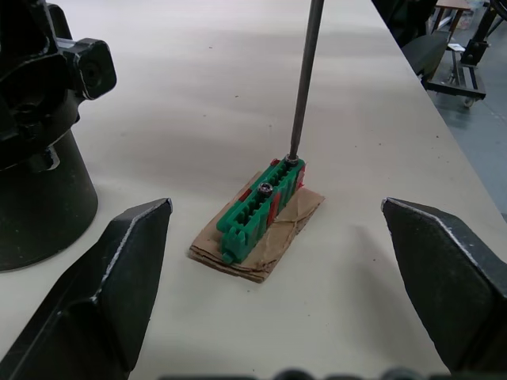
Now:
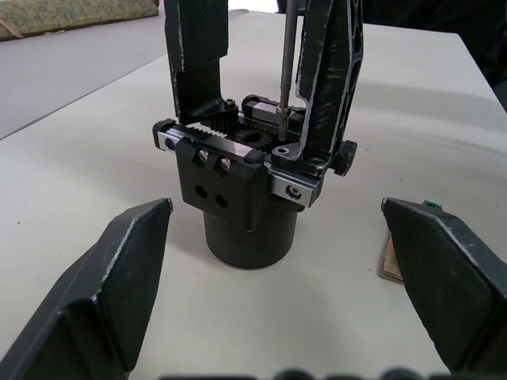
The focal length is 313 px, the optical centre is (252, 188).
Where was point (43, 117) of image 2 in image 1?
out of view
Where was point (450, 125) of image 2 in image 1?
[336, 66]
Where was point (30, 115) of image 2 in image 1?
out of view
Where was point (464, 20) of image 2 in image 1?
out of view
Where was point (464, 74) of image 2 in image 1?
[360, 20]
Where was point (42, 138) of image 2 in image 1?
out of view
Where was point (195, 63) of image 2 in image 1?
out of view
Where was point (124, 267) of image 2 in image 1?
on the gripper
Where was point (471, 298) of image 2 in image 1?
on the gripper
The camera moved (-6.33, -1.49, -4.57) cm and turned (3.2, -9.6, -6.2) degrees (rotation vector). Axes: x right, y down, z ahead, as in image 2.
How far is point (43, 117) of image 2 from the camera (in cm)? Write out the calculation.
In image 1: out of view, so can't triangulate
Depth ≈ 28.0 cm
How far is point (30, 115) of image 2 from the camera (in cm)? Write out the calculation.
In image 1: out of view, so can't triangulate
Depth ≈ 27.9 cm
